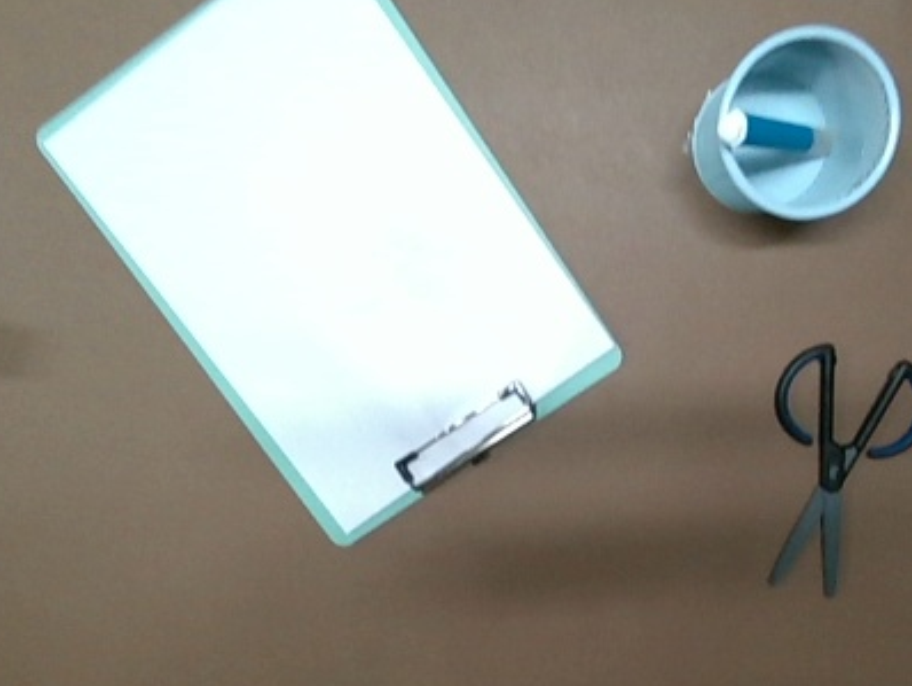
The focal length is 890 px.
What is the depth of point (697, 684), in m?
0.595
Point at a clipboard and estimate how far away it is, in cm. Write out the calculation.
Location: (282, 168)
Edge pixels: (181, 21), (474, 462)
Size in the image = sqrt((474 - 181)^2 + (462 - 21)^2) = 529 px
Actual size ≈ 31.1 cm
Distance = focal length * actual size / size in the image = 890 * 31.1 / 529 = 52.3 cm
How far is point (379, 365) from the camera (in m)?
0.551
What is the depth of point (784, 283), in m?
0.543
